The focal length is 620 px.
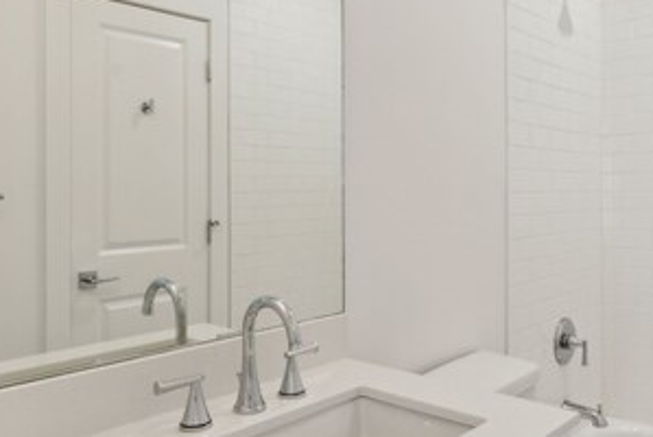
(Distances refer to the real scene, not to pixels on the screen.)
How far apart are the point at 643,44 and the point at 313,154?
165 cm

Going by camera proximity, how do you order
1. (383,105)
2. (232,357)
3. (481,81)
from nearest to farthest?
1. (232,357)
2. (383,105)
3. (481,81)

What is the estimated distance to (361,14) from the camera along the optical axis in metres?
1.50

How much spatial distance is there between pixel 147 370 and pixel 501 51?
1.45 metres

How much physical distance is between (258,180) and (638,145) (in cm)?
172

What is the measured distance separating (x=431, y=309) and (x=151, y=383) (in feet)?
2.70

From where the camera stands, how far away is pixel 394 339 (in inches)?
63.3

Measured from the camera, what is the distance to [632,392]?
242 cm

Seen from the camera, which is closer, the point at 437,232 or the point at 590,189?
the point at 437,232

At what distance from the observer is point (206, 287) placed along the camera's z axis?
1.29m

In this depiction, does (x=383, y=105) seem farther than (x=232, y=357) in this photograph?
Yes

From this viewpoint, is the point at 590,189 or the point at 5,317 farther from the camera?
the point at 590,189

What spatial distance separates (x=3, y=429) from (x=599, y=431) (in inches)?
73.9

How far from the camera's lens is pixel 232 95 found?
134cm

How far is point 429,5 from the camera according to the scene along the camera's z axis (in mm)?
1679

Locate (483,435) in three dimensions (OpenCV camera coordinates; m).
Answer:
(0.26, 0.35, 0.99)

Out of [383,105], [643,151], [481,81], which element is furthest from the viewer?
[643,151]

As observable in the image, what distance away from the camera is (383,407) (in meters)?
1.23

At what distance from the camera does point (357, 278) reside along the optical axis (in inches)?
59.8

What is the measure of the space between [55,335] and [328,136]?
70 centimetres

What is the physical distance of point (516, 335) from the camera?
2.00 m

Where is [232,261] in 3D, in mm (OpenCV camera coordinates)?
(-191, 87, 1330)

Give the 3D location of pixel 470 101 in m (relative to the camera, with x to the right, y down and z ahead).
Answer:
(0.44, -0.36, 1.82)
